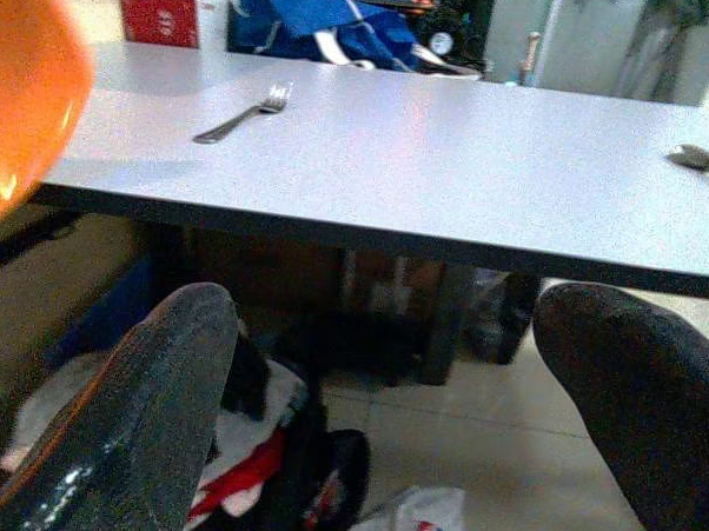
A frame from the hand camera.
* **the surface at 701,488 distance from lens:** 6 centimetres
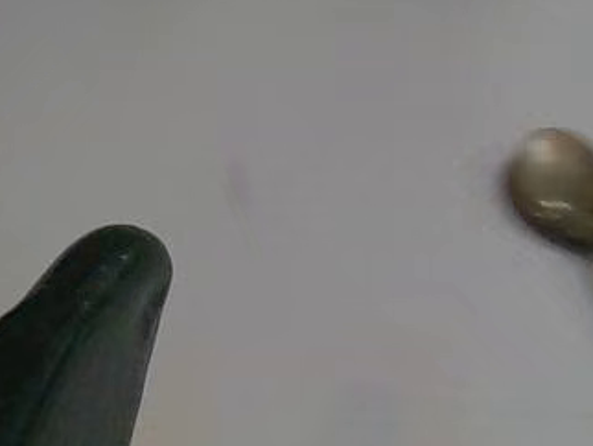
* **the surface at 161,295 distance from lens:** 10 centimetres
